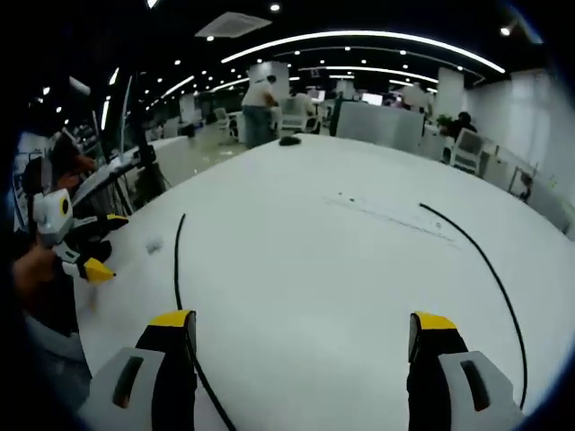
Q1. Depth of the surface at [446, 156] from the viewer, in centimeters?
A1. I'd estimate 185.5 cm.

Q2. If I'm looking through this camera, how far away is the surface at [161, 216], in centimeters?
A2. Its depth is about 38.5 cm.

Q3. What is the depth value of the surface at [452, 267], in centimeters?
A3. Approximately 22.9 cm.

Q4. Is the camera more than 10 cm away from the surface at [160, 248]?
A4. yep

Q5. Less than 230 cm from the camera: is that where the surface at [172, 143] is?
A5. yep

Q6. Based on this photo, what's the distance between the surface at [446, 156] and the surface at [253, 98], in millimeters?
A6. It comes to 3312 mm.

